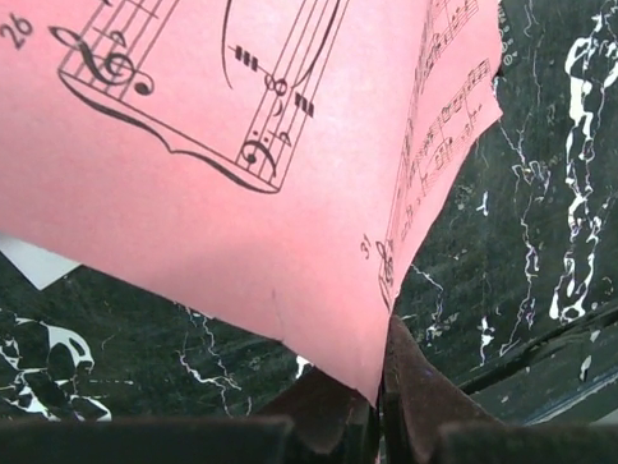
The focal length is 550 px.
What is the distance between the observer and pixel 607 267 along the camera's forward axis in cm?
39.4

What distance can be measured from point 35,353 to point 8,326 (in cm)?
1.7

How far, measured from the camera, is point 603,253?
38.4cm

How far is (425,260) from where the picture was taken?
1.043 feet

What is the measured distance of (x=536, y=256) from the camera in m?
0.357

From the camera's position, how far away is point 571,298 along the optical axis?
393 millimetres

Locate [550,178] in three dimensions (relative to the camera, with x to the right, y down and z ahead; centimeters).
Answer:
(15.2, -3.4, 33.0)

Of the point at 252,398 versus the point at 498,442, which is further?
the point at 252,398

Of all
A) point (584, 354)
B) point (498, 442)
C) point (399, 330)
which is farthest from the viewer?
point (584, 354)

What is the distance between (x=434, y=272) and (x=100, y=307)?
0.591ft

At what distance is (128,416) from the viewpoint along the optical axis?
11.20 inches

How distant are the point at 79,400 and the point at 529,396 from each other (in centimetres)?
33.5

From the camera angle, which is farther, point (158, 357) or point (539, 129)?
point (539, 129)

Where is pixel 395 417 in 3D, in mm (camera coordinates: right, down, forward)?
(13, 27, 79)

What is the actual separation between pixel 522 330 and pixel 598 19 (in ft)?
0.698

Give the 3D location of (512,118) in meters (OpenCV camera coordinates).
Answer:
(0.114, -0.064, 0.298)

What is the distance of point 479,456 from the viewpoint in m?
0.031

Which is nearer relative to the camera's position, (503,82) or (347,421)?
(347,421)

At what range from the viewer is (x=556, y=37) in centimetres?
28.7

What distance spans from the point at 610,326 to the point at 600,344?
18mm

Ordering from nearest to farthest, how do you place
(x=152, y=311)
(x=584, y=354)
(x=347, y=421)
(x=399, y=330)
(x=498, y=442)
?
(x=498, y=442), (x=347, y=421), (x=399, y=330), (x=152, y=311), (x=584, y=354)

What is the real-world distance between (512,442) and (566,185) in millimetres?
345

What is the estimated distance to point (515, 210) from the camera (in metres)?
0.330
